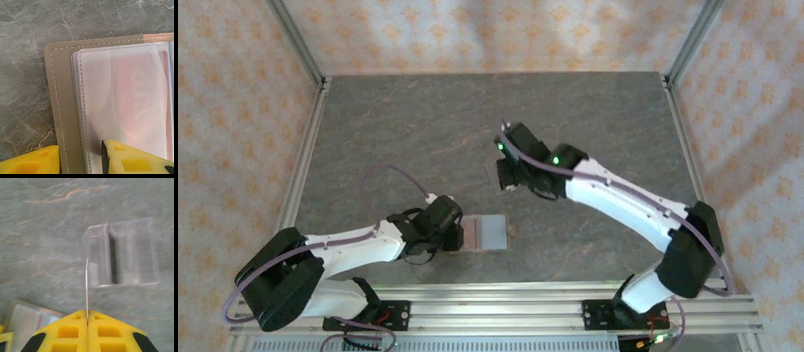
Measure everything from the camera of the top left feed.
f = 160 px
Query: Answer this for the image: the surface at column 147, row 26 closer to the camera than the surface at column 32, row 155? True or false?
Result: False
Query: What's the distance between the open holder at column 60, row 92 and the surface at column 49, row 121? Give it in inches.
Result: About 0.7 in
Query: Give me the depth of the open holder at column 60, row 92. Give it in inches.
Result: About 3.7 in
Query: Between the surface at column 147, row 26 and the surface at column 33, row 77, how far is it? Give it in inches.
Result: About 3.1 in
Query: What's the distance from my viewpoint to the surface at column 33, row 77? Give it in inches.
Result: About 3.5 in
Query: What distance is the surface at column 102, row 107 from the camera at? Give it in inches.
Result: About 3.7 in
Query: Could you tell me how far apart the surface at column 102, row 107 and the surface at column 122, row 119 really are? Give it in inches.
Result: About 0.6 in
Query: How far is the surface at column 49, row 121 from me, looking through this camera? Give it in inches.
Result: About 3.7 in
